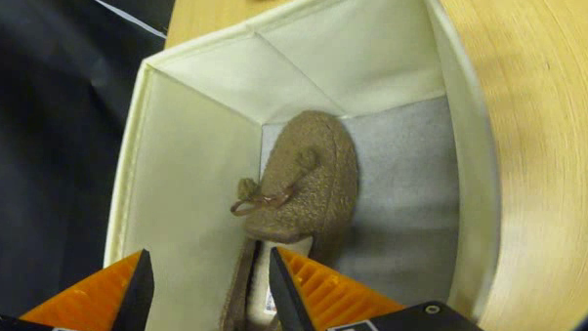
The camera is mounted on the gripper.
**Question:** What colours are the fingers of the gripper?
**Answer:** Orange and black

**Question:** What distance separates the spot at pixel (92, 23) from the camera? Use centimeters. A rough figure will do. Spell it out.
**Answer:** sixty-two centimetres

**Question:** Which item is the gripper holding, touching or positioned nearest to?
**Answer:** A shoe

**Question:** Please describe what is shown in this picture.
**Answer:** A brown shoe with a decorative bow lies inside a cream-coloured fabric bin on a wooden surface, with the two fingers of a gripper visible at the bottom of the view.

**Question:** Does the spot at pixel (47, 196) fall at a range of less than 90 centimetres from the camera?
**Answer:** yes

